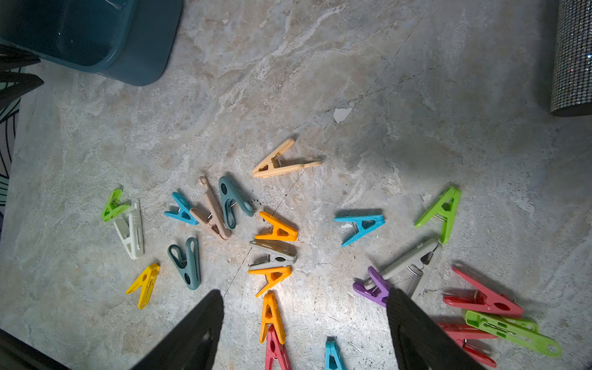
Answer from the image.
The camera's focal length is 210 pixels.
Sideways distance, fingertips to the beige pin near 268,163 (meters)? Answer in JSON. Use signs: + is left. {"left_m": 0.035}
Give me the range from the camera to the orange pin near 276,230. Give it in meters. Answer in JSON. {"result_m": 0.227}
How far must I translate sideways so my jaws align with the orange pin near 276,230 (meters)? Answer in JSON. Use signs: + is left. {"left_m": 0.025}
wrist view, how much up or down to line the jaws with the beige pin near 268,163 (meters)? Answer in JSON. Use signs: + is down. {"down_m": -0.005}
